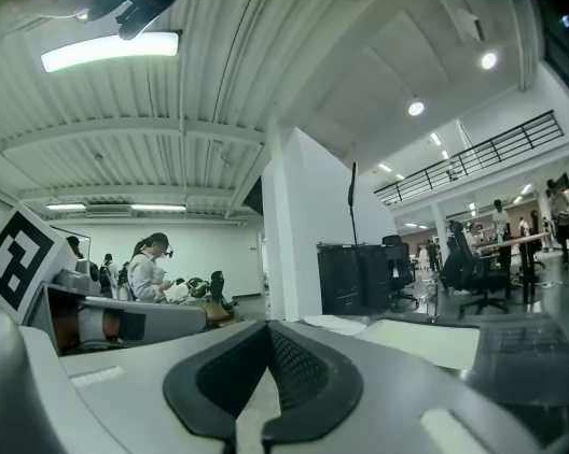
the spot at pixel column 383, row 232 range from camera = 3.64 m.
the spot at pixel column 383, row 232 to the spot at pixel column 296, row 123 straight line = 3.23 m.
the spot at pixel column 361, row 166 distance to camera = 6.34 m.
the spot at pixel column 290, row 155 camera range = 1.50 m.
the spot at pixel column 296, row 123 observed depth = 1.64 m.
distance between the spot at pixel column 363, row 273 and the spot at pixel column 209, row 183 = 3.05 m.
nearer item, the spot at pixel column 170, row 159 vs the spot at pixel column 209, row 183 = The spot at pixel column 170, row 159.
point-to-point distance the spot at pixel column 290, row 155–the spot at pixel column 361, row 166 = 6.05 m.
